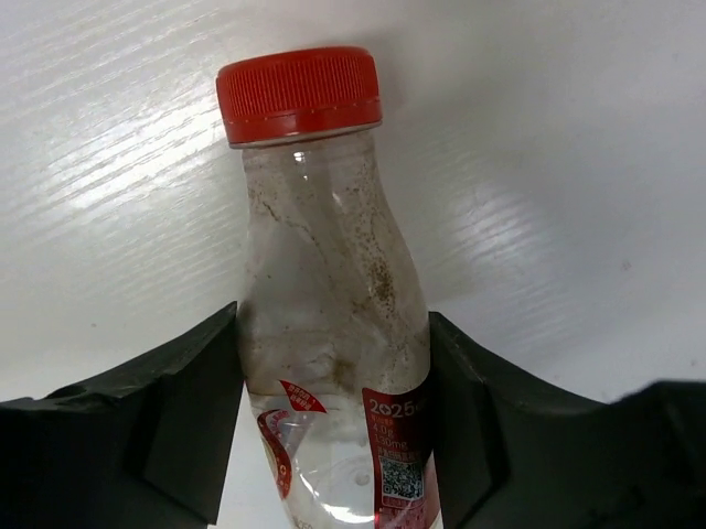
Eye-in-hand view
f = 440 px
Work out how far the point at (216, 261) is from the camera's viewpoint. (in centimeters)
From the viewpoint of this photo, the point at (216, 261) is 14.7 centimeters away.

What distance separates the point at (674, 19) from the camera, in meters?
The point at (674, 19) appears at a camera distance of 0.128 meters.

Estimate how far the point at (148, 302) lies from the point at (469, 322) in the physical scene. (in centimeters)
The direct distance between the point at (469, 322) and the point at (148, 302) works out to 11.7 centimeters.

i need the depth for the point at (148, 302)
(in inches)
The camera is separated from the point at (148, 302) by 6.0 inches.

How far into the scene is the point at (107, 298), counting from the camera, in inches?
Along the camera's viewing axis, the point at (107, 298) is 5.9 inches out.

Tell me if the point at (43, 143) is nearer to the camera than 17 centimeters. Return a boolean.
True

